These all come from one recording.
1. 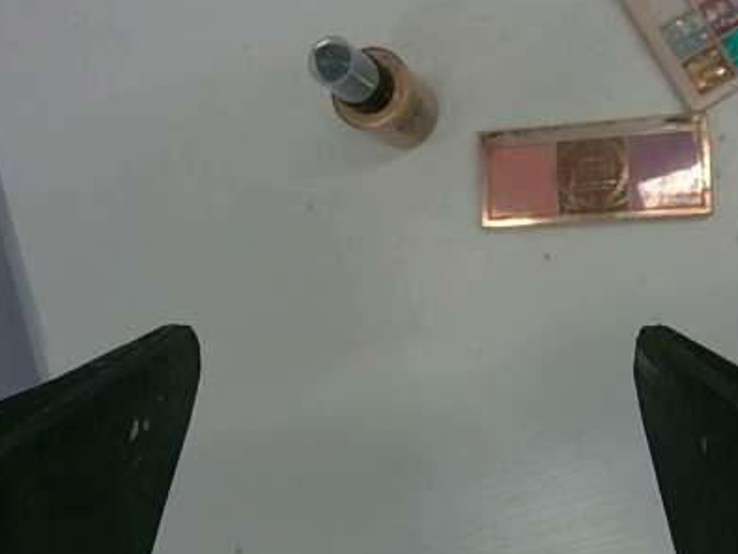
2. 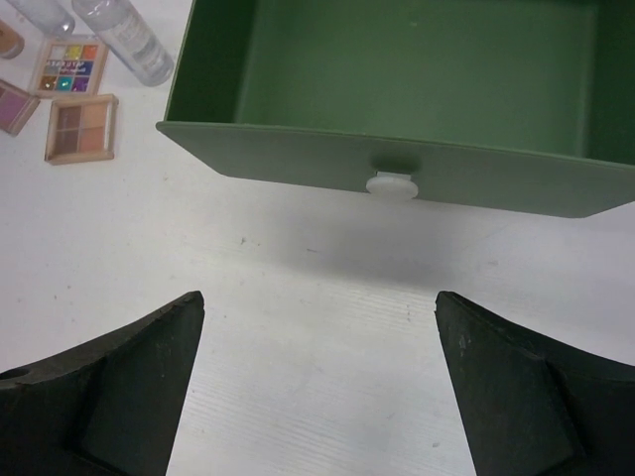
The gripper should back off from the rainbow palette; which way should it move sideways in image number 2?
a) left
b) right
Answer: b) right
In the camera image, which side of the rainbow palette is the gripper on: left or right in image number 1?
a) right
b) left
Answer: b) left
